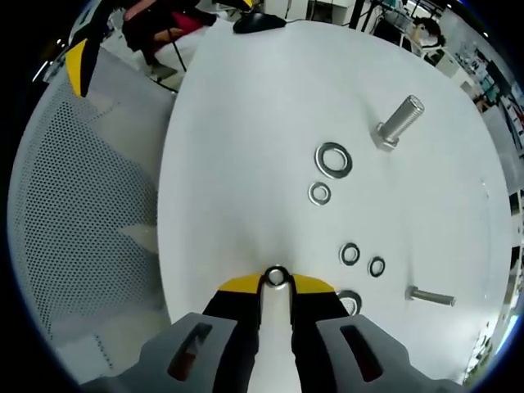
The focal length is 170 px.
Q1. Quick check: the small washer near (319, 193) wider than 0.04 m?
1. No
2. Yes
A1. 1.

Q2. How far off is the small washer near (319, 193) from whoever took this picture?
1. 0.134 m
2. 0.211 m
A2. 1.

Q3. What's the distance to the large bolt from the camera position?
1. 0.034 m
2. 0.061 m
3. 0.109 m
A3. 3.

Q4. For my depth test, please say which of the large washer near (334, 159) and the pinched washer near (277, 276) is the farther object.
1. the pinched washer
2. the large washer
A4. 2.

